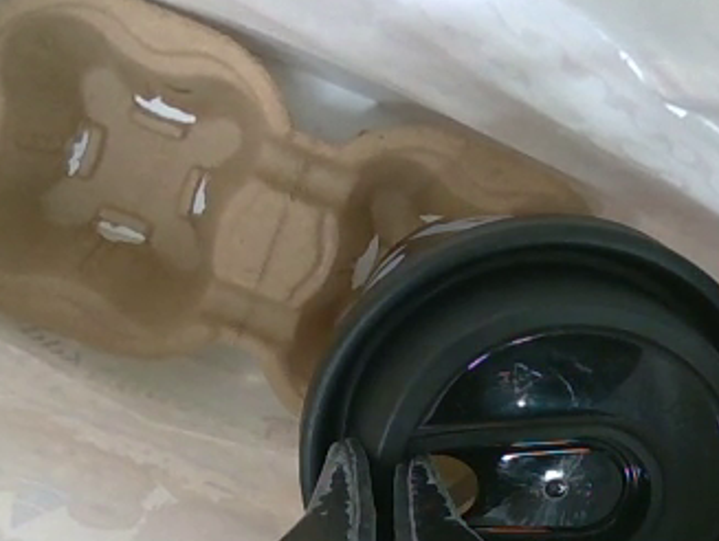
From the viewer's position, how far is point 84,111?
30.2cm

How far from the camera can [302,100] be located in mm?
308

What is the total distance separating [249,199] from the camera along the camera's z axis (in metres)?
0.29

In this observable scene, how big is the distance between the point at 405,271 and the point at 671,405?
5.0 centimetres

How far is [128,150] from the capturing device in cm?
31.1

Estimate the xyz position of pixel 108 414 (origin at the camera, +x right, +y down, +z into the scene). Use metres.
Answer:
(-0.078, 0.045, 0.267)

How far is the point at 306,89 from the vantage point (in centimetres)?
30.7

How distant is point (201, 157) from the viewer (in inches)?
12.27

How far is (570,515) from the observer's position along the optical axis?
0.483 feet

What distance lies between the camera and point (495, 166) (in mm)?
279

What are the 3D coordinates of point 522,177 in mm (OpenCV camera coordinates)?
(52, -29, 277)

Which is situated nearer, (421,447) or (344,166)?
(421,447)

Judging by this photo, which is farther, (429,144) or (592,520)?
(429,144)

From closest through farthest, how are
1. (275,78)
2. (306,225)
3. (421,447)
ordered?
(421,447), (306,225), (275,78)

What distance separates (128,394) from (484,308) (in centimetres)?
18.1

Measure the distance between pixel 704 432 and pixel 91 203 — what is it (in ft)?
0.78

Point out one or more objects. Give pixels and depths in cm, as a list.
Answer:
- black-lidded cup [552, 445]: 14.2 cm

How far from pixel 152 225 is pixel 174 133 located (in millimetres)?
34
